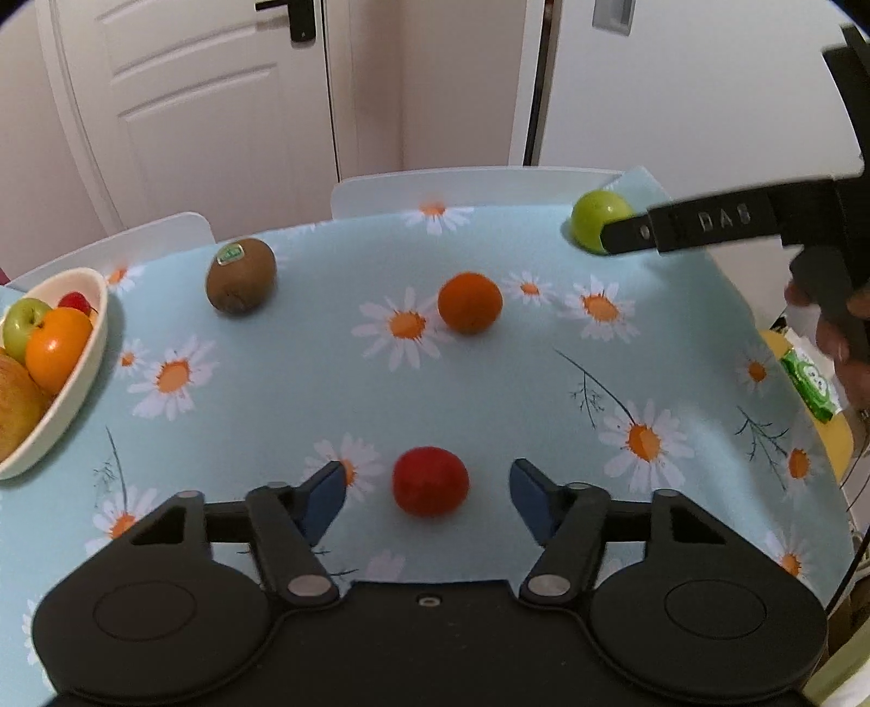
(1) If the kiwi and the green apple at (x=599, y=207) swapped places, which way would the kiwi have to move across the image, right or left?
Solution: Right.
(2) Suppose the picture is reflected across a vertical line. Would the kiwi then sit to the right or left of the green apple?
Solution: Right.
